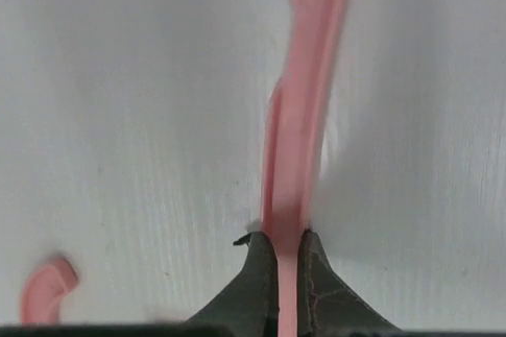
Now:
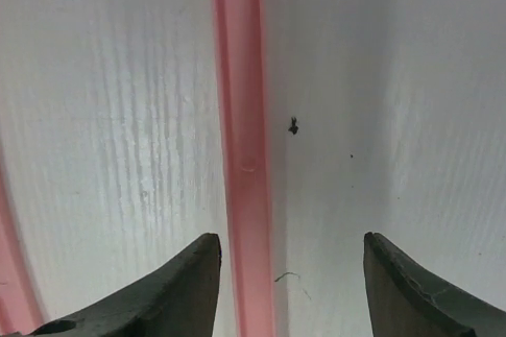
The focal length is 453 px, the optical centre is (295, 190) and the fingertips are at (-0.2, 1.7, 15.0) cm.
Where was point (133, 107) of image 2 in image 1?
[469, 171]
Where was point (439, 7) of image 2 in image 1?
out of view
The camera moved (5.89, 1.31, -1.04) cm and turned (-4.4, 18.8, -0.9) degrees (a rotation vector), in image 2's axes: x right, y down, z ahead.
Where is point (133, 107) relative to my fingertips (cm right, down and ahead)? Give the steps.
Match in image 1: (469, 171)
Lens distortion: small
With the camera's turn undone = (469, 171) rotated by (4.4, -18.8, 0.9) degrees = (313, 140)
Disparity in x = 313 - 133 = 180 px
Pixels from centre = 313 - 295 = 18 px
Depth = (focal length · move right - pixels from centre · move ahead) / disparity = (453 · 5.89 - 18 · (-1.04)) / 180 = (2668.17 - (-18.72)) / 180 = 2686.89 / 180 = 14.9 cm
Right of the camera = (x - centre x) · depth / focal length = (133 - 295) · 14.9 / 453 = -5.3 cm
Down from the camera = (y - centre y) · depth / focal length = (107 - 190) · 14.9 / 453 = -2.7 cm
Offset = (right, down, depth) - fingertips = (-5.3, -2.7, 14.9) - (-0.2, 1.7, 15.0) = (-5.1, -4.4, -0.1) cm
Between the fingers? no
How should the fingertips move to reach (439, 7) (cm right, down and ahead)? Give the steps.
Match in image 1: out of view, so can't triangulate
Depth ≈ 13.9 cm
Right of the camera = (x - centre x) · depth / focal length = (439 - 295) · 13.9 / 453 = 4.4 cm
Down from the camera = (y - centre y) · depth / focal length = (7 - 190) · 13.9 / 453 = -5.6 cm
Offset = (right, down, depth) - fingertips = (4.4, -5.6, 13.9) - (-0.2, 1.7, 15.0) = (4.6, -7.3, -1.1) cm
Between the fingers? no
